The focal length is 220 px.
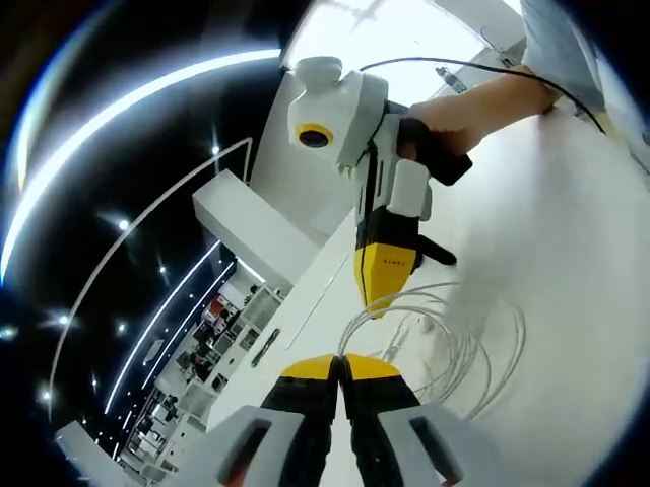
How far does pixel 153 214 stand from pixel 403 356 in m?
3.464

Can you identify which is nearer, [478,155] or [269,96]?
[478,155]

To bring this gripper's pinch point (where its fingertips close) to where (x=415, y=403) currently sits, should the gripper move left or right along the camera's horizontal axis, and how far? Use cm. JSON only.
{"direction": "right", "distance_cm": 3.1}

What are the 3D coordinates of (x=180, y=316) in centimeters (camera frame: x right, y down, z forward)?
(-385.2, 149.0, 414.4)

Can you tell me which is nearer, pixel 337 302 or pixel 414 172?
pixel 414 172

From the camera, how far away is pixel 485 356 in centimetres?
9.0

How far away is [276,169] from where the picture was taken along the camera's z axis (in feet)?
10.579

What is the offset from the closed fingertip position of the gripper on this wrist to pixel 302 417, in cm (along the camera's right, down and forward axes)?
(-0.8, 0.0, -7.1)

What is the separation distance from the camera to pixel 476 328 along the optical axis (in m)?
0.111

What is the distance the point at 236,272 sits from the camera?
482.8 centimetres

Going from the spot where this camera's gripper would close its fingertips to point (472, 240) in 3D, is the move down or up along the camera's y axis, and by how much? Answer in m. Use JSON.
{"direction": "up", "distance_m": 0.065}

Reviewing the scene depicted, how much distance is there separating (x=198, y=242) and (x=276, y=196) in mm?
1952

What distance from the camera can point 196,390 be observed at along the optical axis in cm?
152.9

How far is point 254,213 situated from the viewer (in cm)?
290.1

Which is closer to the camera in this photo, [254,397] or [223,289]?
[254,397]

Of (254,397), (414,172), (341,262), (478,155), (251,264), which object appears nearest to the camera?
(414,172)

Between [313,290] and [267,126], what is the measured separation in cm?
301.0

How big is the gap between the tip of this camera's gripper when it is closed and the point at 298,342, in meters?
0.297

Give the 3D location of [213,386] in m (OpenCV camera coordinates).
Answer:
(-1.420, 1.517, 1.861)

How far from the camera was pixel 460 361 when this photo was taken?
0.345 feet

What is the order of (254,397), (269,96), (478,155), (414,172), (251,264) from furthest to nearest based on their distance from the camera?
(251,264), (269,96), (254,397), (478,155), (414,172)

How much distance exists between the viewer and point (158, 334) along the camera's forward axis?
12.156ft

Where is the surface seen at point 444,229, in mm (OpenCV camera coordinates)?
(132, -32, 236)

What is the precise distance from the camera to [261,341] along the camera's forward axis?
2.411 ft

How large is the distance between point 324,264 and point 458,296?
636 millimetres

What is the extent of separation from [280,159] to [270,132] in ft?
1.578

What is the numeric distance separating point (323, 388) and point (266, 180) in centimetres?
391.9
